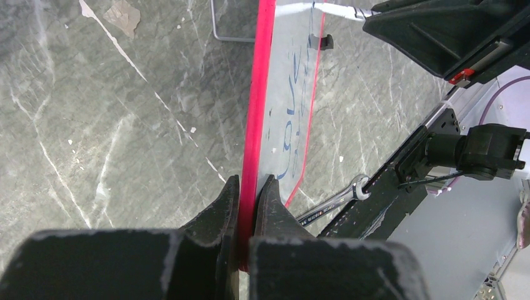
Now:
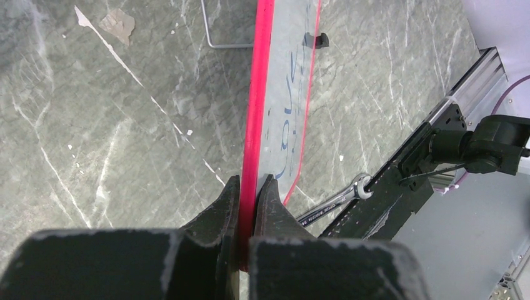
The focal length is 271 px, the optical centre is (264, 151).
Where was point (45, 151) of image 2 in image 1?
[44, 146]
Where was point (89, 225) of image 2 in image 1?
[88, 224]
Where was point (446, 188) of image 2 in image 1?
[439, 190]
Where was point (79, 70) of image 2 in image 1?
[82, 63]
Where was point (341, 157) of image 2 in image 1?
[341, 158]
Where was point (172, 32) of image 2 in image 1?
[178, 26]
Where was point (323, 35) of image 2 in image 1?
[328, 36]
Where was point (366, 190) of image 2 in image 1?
[364, 191]
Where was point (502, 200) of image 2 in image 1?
[490, 203]
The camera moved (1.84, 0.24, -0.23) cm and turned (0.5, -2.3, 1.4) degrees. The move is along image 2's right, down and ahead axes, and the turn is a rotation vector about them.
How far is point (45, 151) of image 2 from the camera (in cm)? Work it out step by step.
Match in image 1: (44, 146)
Lens distortion: small
Corrected for the turn = (44, 146) rotated by (-0.5, 2.3, -1.4) degrees = (61, 154)
Shift in x = 61 - 45 = 16 px
Pixels from centre = 61 - 264 = -203 px
Depth = (focal length * move right - pixels from centre * move ahead) / shift = (271 * 1.84 - (-203) * (-0.23)) / 16 = (498.64 - 46.69) / 16 = 451.95 / 16 = 28.2 cm
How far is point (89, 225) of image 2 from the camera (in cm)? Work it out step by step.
Match in image 1: (88, 224)
Lens distortion: small
Corrected for the turn = (88, 224) rotated by (-0.5, 2.3, -1.4) degrees = (104, 229)
Shift in x = 104 - 89 = 15 px
Pixels from centre = 104 - 264 = -160 px
Depth = (focal length * move right - pixels from centre * move ahead) / shift = (271 * 1.84 - (-160) * (-0.23)) / 15 = (498.64 - 36.8) / 15 = 461.84 / 15 = 30.8 cm
